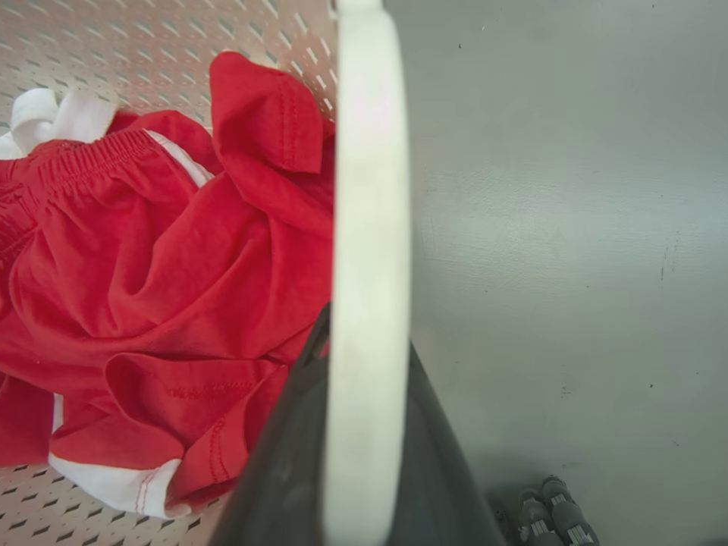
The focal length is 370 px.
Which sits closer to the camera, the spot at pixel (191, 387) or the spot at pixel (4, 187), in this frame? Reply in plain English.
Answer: Going with the spot at pixel (191, 387).
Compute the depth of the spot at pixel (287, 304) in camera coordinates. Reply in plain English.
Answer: 15.7 cm, roughly.
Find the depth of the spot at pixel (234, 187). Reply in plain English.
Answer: About 15.4 cm.
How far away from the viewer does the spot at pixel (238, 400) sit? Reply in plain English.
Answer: It's about 15.4 cm away.
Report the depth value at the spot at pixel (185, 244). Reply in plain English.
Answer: 14.8 cm, roughly.
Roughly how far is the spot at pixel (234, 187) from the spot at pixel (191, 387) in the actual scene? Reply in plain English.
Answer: I'd say 8.3 cm.
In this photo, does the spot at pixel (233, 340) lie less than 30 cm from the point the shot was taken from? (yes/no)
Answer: Yes
